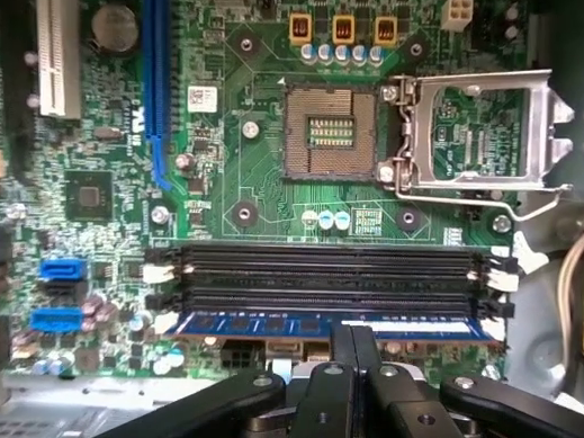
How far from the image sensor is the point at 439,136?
0.646 ft

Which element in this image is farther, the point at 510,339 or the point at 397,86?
the point at 510,339

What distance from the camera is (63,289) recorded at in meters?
0.21

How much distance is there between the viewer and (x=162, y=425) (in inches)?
3.66

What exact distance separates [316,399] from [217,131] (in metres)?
0.14

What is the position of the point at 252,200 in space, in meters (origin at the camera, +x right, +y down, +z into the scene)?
(-0.018, -0.008, 0.206)

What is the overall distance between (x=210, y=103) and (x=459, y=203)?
12.0 centimetres

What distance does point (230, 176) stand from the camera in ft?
0.67

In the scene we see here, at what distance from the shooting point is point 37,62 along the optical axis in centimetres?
19.5

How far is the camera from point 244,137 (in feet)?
0.67

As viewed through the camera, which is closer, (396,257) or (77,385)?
(396,257)

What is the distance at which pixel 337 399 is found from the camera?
0.10 metres

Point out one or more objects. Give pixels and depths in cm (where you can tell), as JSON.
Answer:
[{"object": "white latch", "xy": [159, 322], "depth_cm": 19.6}, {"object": "ram", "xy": [330, 327]}, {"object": "white latches", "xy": [501, 271], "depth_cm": 18.7}]

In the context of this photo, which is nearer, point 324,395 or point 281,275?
point 324,395

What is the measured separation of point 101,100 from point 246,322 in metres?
0.12

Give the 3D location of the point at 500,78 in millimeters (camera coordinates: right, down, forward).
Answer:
(85, -57, 175)

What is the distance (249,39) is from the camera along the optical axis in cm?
19.8

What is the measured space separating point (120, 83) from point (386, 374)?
168 mm
